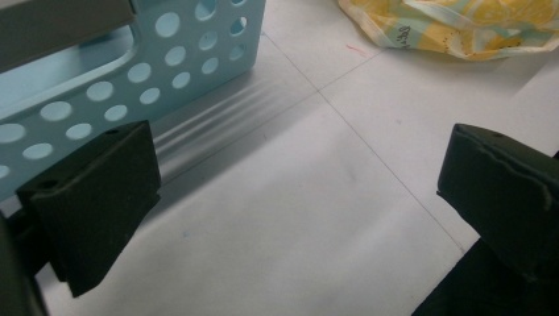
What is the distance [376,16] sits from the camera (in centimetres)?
18.0

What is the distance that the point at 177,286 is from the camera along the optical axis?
11.4cm

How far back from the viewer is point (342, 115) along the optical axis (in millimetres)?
156

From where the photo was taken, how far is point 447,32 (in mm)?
174

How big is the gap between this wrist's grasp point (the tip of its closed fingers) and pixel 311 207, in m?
0.039

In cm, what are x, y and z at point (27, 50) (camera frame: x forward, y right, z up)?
(6.4, -5.7, 2.4)

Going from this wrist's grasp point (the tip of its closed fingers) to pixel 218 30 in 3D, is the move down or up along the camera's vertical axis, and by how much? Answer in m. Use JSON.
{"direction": "up", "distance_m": 0.047}

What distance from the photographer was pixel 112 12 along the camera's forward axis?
2.71 inches

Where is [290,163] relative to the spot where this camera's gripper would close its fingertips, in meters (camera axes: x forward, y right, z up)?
(0.034, 0.001, -0.008)

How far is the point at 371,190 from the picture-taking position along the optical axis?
14.1cm

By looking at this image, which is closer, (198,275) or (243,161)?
(198,275)

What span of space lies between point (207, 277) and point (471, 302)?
0.337ft

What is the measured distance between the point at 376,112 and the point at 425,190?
0.049m

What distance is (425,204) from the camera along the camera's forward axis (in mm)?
141

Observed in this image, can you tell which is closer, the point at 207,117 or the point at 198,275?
the point at 198,275

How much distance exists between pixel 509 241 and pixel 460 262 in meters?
0.079

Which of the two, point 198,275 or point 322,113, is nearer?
point 198,275

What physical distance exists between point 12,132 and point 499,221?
14.2cm

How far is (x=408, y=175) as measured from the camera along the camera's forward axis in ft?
0.481

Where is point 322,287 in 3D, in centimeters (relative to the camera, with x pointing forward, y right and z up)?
(12.0, 1.8, -5.5)

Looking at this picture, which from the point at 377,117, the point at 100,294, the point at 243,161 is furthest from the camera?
the point at 377,117

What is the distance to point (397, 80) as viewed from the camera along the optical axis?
0.171m

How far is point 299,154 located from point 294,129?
0.047 ft

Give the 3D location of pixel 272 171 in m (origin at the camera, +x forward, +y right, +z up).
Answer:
(0.138, -0.003, -0.007)

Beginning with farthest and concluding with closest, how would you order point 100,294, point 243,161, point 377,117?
point 377,117 > point 243,161 > point 100,294

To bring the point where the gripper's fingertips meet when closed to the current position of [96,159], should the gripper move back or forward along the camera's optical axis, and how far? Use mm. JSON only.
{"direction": "back", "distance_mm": 46}
